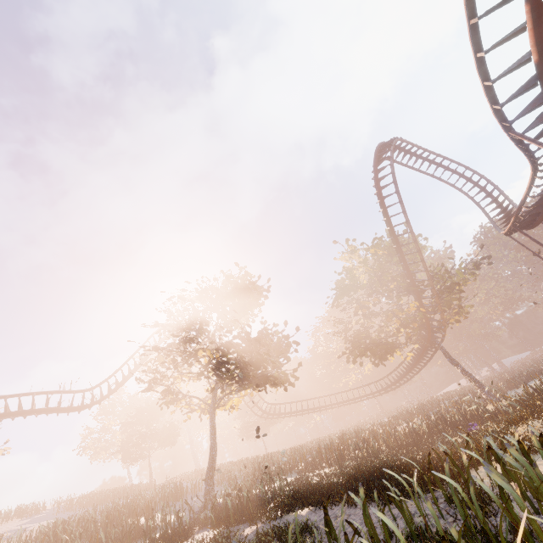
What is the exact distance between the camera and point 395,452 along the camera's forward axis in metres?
15.7

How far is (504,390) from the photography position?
91.8 feet

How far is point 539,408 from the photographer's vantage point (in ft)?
39.1

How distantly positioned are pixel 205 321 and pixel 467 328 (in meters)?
64.4

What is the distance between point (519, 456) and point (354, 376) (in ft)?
222

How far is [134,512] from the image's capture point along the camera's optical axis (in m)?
18.7

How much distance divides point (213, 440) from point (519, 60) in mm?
22783

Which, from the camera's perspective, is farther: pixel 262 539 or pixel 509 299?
pixel 509 299

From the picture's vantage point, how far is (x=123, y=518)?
15.7 m

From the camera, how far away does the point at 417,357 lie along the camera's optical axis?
1270 inches

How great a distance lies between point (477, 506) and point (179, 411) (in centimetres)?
6199

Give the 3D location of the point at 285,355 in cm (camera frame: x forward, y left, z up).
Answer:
(2088, -108, -649)

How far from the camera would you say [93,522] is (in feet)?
53.6

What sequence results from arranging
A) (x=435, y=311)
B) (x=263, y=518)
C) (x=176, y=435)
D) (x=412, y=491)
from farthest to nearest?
1. (x=176, y=435)
2. (x=435, y=311)
3. (x=263, y=518)
4. (x=412, y=491)

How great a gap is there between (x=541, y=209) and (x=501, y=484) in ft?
63.5

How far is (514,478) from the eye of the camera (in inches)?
174

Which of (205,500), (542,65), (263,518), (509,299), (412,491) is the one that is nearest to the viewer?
(412,491)

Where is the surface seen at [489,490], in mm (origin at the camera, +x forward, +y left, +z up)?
(3711, -2986, -2998)

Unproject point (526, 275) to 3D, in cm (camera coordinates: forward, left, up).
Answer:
(7362, -6914, -104)

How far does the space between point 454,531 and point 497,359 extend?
83.9 meters

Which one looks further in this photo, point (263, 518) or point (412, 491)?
point (263, 518)

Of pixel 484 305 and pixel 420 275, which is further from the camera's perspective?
pixel 484 305

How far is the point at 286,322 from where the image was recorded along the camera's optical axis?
2036cm
